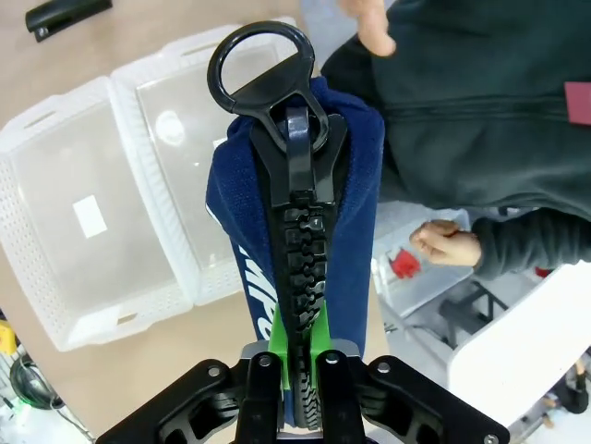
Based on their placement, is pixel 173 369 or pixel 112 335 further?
pixel 173 369

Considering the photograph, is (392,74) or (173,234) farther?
(392,74)

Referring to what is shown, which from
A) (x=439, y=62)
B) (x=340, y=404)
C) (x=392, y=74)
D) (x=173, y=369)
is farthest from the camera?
(x=173, y=369)

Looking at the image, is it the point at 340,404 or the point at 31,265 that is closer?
the point at 340,404

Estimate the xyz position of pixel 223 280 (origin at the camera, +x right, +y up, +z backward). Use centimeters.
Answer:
(-9.2, -6.8, -41.1)

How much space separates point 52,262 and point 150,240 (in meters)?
0.159

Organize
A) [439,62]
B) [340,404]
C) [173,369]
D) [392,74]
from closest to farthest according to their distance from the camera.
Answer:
[340,404] → [439,62] → [392,74] → [173,369]

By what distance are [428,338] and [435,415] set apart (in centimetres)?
182.8

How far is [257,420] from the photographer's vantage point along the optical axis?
7.8 cm

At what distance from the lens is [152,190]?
348 millimetres

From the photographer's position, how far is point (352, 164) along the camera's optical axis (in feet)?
0.352

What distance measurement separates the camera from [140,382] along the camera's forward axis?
466mm

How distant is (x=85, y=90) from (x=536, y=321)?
1062 mm

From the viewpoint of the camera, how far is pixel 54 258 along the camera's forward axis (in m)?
0.386

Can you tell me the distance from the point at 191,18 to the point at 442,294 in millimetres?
1721

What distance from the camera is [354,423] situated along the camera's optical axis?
7.6 centimetres

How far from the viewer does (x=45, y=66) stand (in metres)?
0.320

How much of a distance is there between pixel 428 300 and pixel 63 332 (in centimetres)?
151.7

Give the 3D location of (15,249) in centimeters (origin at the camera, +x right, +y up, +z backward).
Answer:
(-35.7, -2.9, -31.7)

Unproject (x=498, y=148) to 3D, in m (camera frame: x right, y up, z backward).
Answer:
(0.234, 0.091, -0.334)

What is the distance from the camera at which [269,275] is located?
11.1 cm

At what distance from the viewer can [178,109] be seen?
38.8cm

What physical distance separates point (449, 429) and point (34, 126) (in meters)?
0.469
